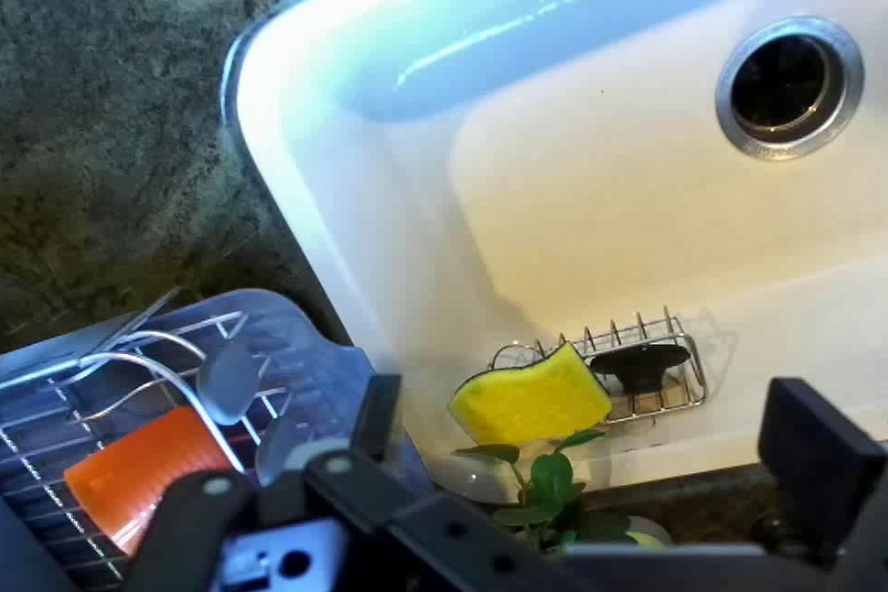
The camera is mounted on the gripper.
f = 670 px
### Before I pick it up, is the sponge wider than 40 mm? Answer yes or no.
yes

### Along its longest axis, how long is the sponge, in mm?
108

